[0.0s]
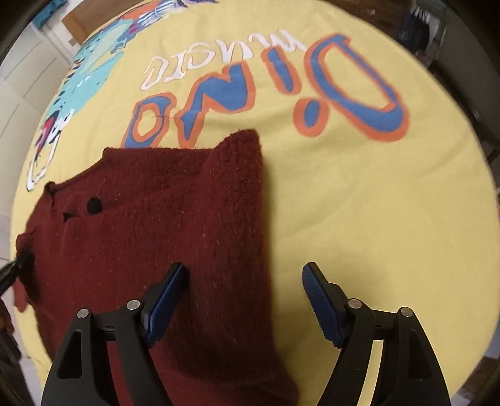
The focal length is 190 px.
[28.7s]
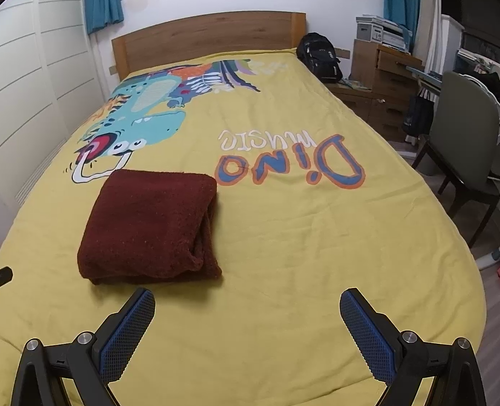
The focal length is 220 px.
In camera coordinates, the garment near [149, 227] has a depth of 32 cm.
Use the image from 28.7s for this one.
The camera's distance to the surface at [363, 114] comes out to 156 cm.
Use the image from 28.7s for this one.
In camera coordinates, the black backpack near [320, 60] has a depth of 138 cm.
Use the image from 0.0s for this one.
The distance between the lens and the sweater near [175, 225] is 14 cm.
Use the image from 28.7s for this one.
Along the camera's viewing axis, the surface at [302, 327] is 27 cm out.
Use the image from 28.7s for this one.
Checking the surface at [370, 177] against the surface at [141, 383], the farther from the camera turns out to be the surface at [370, 177].
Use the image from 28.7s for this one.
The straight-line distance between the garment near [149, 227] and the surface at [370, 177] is 49 cm.
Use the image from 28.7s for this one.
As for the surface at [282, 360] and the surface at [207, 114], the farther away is the surface at [207, 114].
